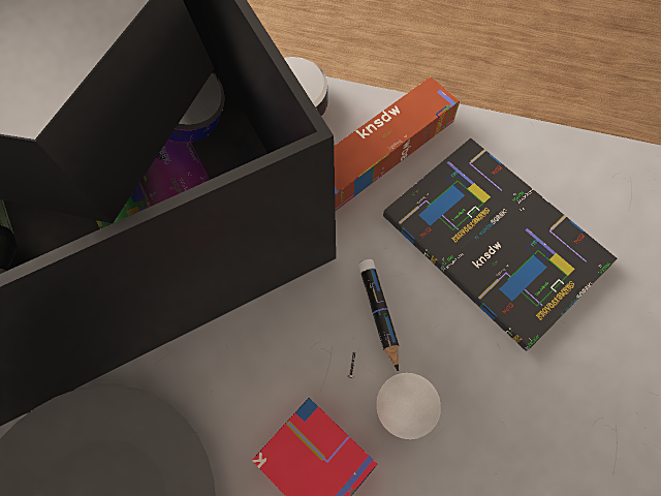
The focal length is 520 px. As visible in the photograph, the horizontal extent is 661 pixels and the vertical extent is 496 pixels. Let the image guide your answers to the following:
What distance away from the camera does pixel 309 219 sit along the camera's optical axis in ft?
1.46

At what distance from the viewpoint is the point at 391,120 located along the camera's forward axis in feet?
1.90

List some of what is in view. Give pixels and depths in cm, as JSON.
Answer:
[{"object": "box", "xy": [390, 137], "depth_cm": 56.9}, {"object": "book", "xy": [499, 242], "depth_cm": 54.5}, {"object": "ball", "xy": [408, 406], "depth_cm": 44.1}, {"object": "marker", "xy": [380, 310], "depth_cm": 51.6}]

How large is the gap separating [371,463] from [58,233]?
405 millimetres

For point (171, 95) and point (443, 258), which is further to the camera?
point (443, 258)

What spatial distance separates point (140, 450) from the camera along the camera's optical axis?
1.574ft

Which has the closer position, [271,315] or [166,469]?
[166,469]

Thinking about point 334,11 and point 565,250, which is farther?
point 334,11

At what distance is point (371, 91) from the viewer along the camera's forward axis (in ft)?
2.11

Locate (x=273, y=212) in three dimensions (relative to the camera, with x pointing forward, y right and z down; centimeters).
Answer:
(40.2, -4.4, -2.7)

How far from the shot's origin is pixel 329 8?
5.886 feet

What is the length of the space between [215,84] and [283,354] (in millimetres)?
283

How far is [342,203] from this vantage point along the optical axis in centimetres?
57.3

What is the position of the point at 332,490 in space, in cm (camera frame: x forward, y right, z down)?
(44.3, 0.1, 20.4)

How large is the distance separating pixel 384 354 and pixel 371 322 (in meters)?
0.03

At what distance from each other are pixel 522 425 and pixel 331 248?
244 millimetres

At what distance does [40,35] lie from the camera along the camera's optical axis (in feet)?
1.20

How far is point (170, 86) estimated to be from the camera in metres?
0.40
